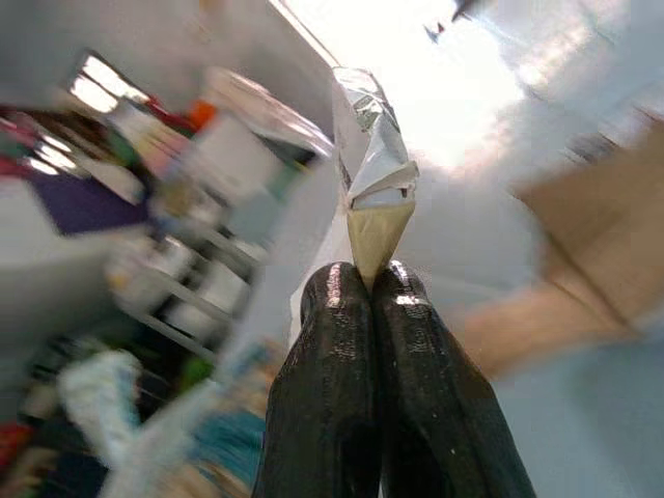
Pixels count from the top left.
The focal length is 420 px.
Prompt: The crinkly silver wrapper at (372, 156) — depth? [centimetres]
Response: About 8 cm from the camera.

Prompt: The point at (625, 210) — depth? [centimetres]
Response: About 14 cm from the camera.

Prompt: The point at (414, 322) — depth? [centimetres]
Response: About 7 cm from the camera.

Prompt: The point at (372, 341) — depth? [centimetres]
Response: About 7 cm from the camera.

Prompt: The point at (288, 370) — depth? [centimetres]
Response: About 7 cm from the camera.

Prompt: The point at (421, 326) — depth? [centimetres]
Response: About 7 cm from the camera.

